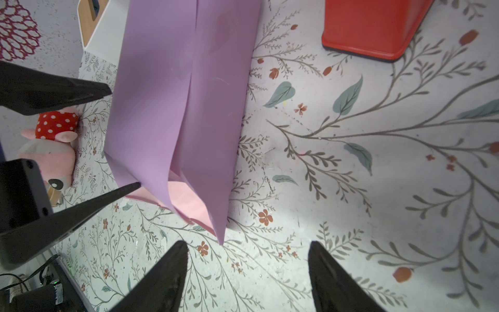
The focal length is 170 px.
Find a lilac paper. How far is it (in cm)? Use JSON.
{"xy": [184, 46], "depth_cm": 14.2}
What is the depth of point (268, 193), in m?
0.172
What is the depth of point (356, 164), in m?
0.138
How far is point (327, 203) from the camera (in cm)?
14.5
